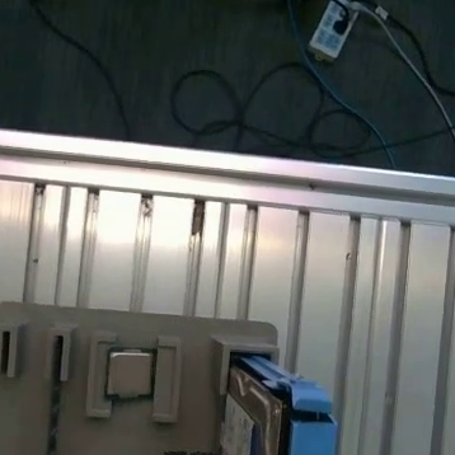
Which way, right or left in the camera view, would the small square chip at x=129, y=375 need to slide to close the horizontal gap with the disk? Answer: right
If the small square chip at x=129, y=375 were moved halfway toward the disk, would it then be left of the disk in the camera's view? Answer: yes
